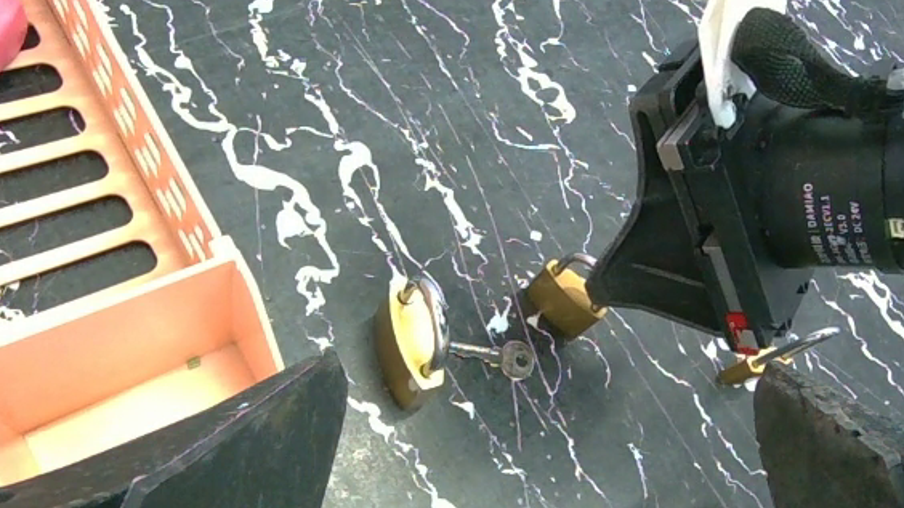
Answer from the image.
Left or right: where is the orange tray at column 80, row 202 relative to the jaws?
left
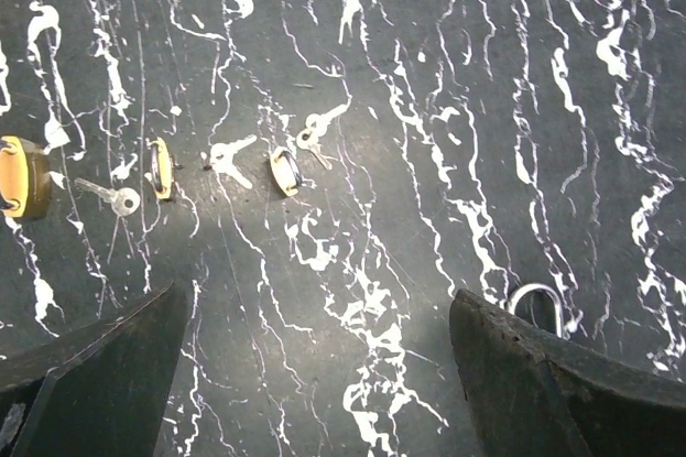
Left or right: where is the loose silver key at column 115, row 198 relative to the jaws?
left
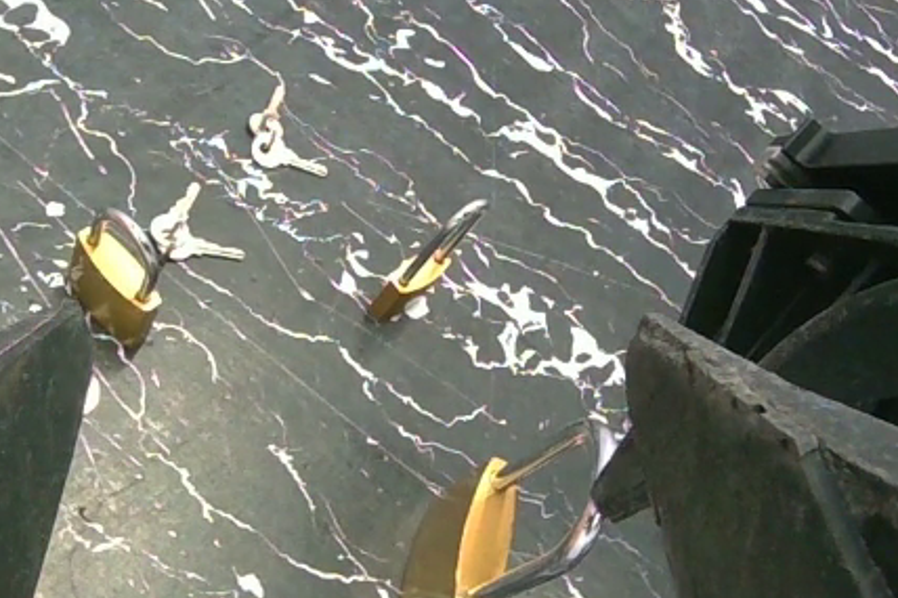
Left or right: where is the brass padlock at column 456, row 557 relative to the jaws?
right
